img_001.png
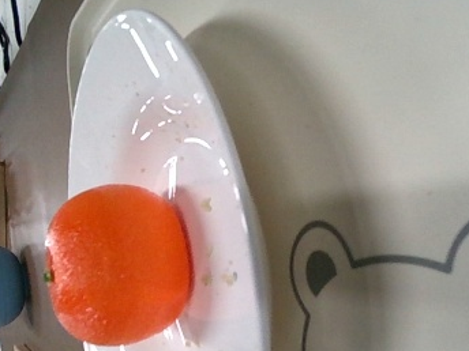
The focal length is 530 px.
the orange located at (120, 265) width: 7 cm.
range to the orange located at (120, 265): 23 cm.
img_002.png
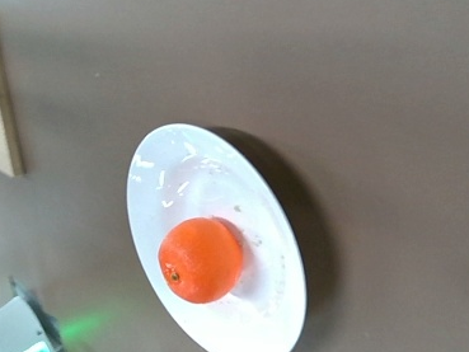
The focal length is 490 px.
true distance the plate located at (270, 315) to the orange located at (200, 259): 8 cm.
